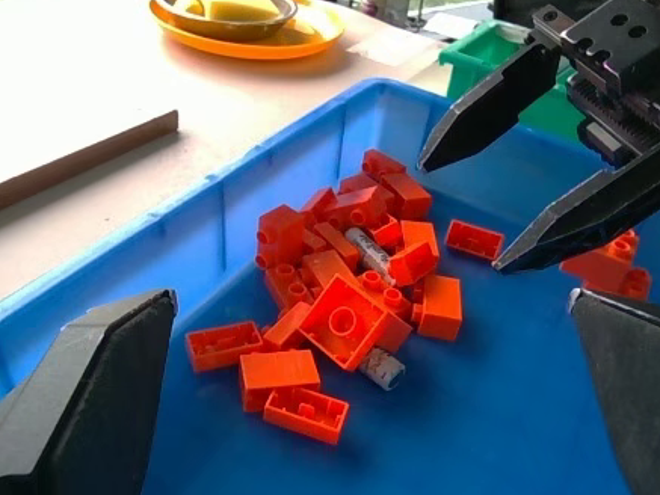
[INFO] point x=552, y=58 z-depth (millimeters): 248
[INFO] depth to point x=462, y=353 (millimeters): 276
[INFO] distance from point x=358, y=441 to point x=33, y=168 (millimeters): 238
